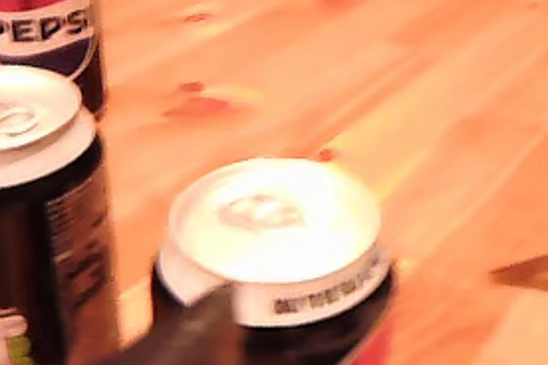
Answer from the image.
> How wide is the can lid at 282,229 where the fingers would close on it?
5.3cm
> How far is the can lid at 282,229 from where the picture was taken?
23.3cm
